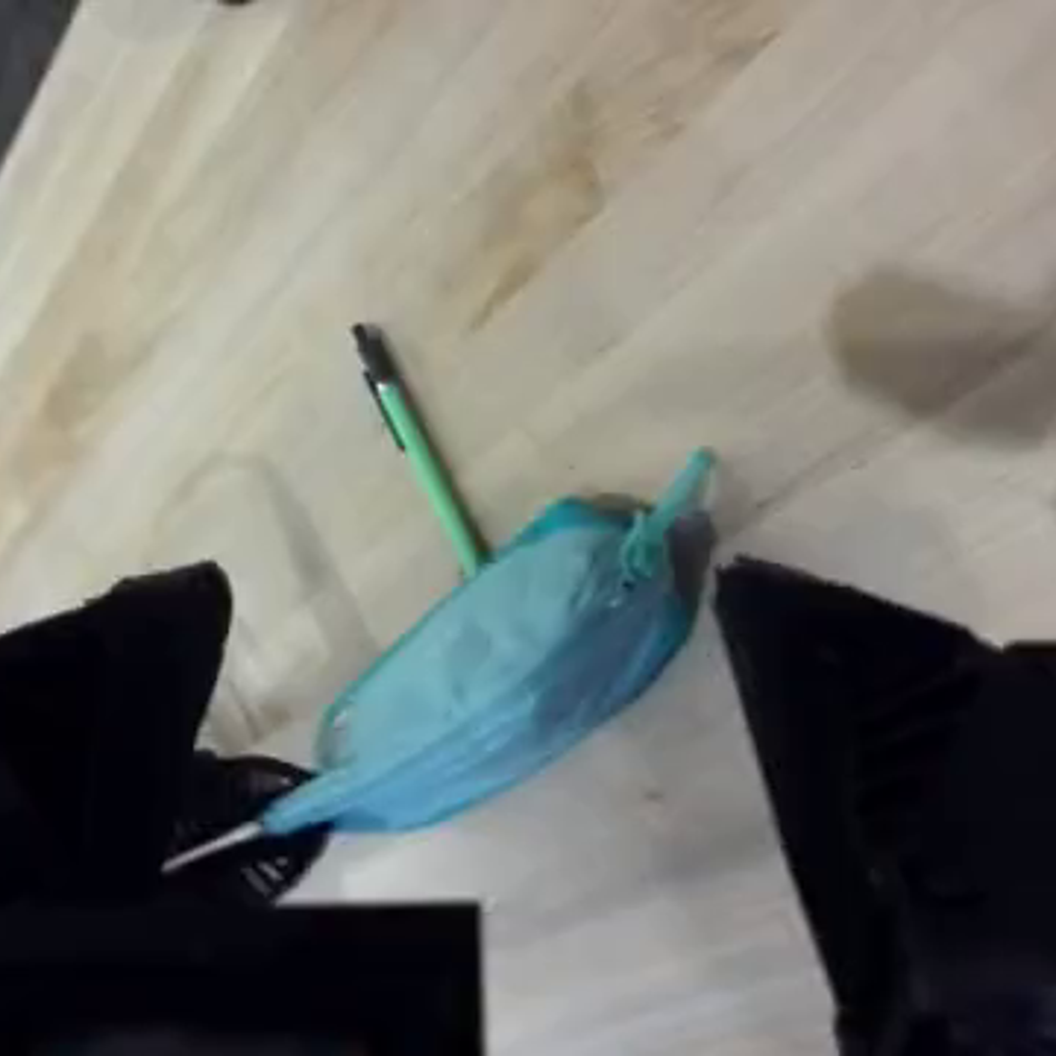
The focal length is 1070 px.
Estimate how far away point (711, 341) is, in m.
0.405
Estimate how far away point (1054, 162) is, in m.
0.324
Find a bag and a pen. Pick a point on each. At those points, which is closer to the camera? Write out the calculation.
Bag: at (552, 635), depth ≈ 37.9 cm
Pen: at (376, 356), depth ≈ 50.9 cm
Compare the depths: 37.9 < 50.9
Closer to the camera: bag
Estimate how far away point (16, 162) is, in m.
0.687
